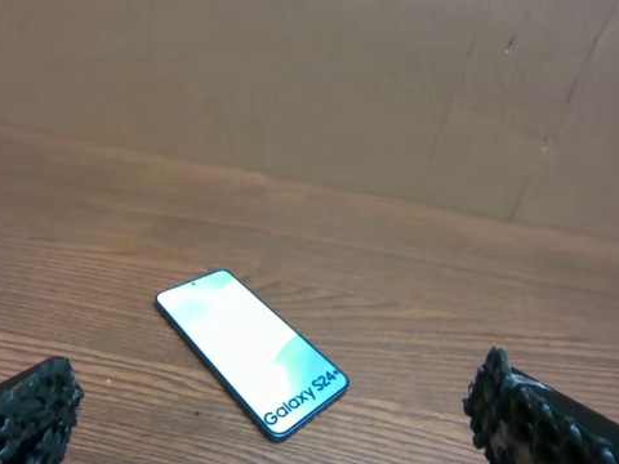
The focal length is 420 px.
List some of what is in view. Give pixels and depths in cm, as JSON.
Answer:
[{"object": "brown cardboard wall", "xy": [320, 90], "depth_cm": 56.9}]

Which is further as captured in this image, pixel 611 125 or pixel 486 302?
pixel 611 125

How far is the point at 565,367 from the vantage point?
0.372 m

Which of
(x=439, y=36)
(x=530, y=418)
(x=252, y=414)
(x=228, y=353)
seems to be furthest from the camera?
(x=439, y=36)

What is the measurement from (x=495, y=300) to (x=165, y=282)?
329mm

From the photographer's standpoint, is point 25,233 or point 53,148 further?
point 53,148

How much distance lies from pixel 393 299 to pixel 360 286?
1.34 inches

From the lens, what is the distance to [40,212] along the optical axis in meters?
0.423

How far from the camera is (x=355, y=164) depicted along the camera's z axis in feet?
2.028

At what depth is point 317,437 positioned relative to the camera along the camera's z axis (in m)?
0.268

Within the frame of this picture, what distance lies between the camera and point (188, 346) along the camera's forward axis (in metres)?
0.309

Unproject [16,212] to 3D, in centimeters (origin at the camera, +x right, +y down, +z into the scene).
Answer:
(-30.5, -2.1, 41.4)

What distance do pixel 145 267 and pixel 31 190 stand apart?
200mm

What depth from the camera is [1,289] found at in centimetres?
32.0

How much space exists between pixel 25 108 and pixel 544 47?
72.1 cm

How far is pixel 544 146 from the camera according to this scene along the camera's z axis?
59.2 cm

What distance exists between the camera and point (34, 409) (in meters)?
0.077

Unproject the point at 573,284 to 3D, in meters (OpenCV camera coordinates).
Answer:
(0.304, 0.061, 0.502)
